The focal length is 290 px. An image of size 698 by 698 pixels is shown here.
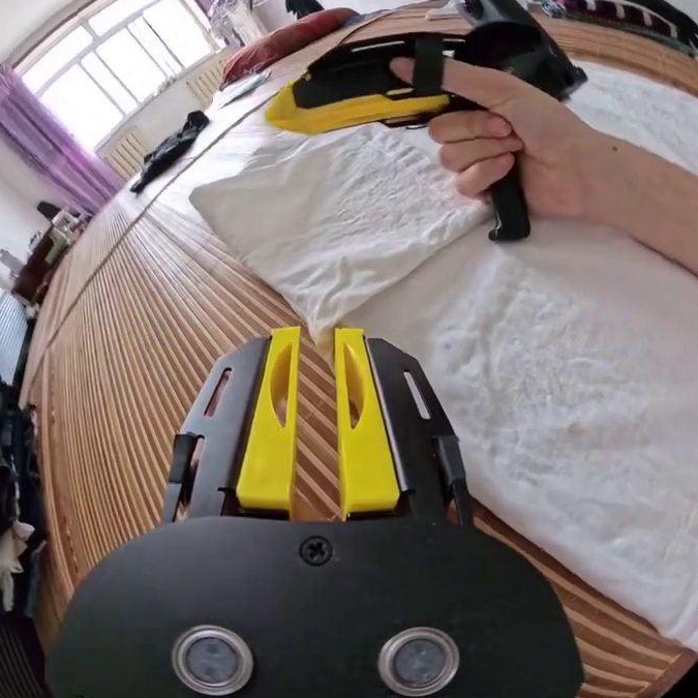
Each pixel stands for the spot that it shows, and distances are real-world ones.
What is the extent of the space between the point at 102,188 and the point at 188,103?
185.7cm

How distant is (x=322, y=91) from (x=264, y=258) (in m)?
0.194

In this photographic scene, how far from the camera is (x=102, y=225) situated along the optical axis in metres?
0.887

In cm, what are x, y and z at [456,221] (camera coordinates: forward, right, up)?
(23.3, 9.6, 10.8)

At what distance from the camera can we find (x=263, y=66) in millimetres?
955

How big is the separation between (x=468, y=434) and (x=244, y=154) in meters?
0.621

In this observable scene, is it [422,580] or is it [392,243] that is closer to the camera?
[422,580]

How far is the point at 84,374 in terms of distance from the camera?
383 mm

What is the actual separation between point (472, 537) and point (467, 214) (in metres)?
0.248

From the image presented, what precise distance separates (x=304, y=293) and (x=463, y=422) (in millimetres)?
173

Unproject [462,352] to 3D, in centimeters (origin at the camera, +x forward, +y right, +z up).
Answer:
(19.0, 7.6, -0.3)

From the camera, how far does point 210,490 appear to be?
0.203 ft

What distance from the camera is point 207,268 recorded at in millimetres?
351

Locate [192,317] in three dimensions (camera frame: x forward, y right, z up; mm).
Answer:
(315, -185, 36)

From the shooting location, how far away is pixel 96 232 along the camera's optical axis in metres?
0.894

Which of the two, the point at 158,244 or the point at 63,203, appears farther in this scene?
the point at 63,203

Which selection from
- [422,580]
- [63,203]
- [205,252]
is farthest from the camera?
[63,203]

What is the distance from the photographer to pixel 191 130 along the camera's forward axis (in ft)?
2.948

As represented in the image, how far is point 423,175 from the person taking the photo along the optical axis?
27.3 cm

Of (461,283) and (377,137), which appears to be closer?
(461,283)

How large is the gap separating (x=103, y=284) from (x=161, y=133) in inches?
174.94

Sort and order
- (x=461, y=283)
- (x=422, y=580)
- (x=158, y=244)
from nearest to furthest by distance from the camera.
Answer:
(x=422, y=580)
(x=461, y=283)
(x=158, y=244)

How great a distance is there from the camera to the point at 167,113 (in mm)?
2874
